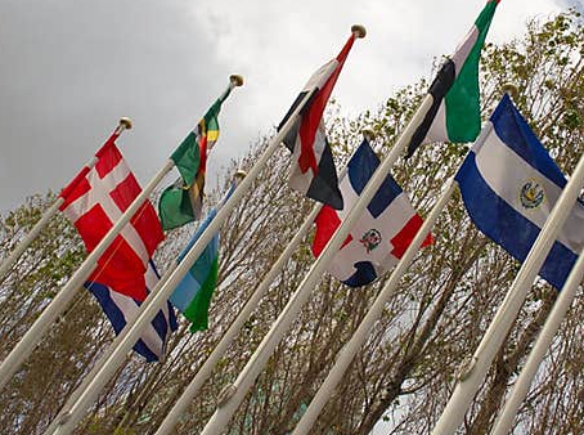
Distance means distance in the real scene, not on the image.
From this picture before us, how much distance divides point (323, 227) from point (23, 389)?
1264 centimetres

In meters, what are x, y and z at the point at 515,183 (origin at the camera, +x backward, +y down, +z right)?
(-7.21, -0.30, 1.98)

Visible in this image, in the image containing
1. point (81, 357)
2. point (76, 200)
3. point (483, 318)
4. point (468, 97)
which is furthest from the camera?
point (81, 357)

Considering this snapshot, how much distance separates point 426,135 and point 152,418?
11565 mm

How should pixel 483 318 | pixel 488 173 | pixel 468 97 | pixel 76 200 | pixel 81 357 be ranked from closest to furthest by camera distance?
pixel 488 173, pixel 468 97, pixel 76 200, pixel 483 318, pixel 81 357

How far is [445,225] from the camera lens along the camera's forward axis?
14947mm

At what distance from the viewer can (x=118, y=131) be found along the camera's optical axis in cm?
1126

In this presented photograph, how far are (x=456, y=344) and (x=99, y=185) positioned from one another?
706 cm

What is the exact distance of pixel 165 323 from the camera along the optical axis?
32.6 ft

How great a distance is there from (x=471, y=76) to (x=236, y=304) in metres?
10.5

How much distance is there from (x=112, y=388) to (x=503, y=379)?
9.28 m

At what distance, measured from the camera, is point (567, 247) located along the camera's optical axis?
698 centimetres

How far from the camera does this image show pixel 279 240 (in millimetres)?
18503

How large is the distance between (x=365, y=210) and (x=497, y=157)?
2060 millimetres

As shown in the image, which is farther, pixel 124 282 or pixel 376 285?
pixel 376 285

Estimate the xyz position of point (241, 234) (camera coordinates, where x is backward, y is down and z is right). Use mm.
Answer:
(-19179, 381, -1139)

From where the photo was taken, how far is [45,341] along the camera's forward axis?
806 inches

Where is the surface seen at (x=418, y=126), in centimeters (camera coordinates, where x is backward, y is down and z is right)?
(-861, -96, 134)

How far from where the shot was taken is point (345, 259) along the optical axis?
9216mm

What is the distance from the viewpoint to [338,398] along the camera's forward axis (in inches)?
585

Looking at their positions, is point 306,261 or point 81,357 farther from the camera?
point 81,357

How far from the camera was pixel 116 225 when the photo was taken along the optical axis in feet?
32.5
